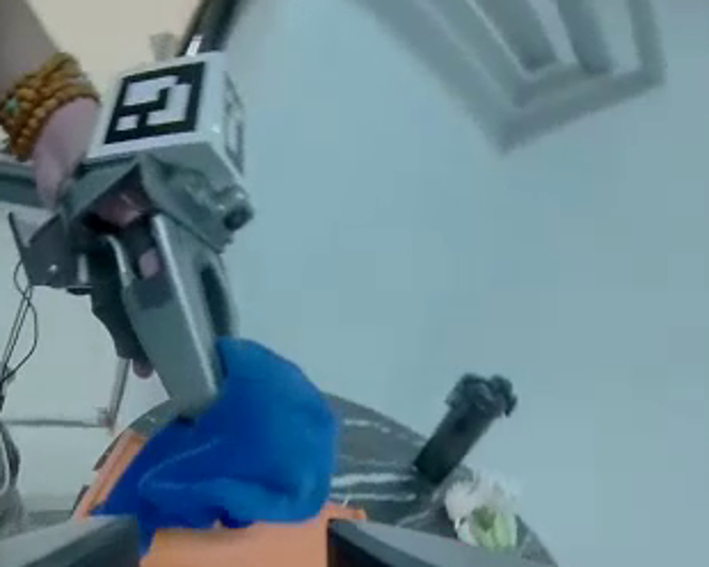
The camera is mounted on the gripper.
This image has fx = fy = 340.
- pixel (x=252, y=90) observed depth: 71.6cm.
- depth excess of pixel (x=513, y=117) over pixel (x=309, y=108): 62.7cm.
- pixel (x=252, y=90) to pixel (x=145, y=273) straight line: 72.8cm.
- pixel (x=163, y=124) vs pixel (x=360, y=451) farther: Pixel (x=360, y=451).
